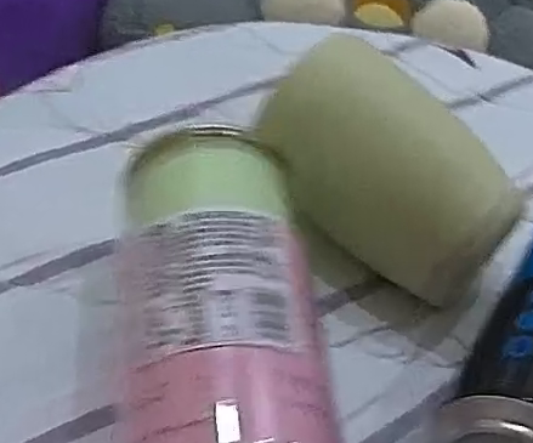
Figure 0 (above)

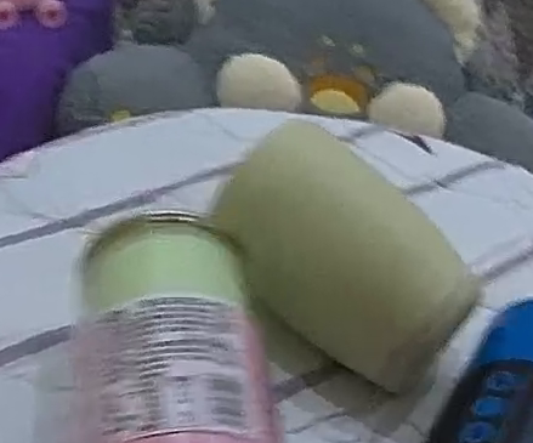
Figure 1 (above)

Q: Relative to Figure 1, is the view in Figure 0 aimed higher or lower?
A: lower
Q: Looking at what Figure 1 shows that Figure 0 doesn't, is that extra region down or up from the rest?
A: up
